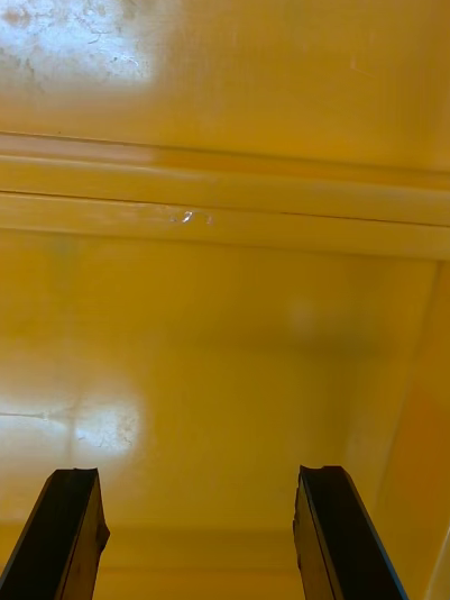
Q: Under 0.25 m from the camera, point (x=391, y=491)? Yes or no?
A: No
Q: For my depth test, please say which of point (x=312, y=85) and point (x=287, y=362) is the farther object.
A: Point (x=287, y=362)
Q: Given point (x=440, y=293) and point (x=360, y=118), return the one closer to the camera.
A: Point (x=360, y=118)
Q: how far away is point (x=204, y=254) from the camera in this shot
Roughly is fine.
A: About 0.25 m
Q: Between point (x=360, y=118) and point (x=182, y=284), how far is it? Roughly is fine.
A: About 0.13 m
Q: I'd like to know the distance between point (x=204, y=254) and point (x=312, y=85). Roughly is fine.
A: About 0.11 m
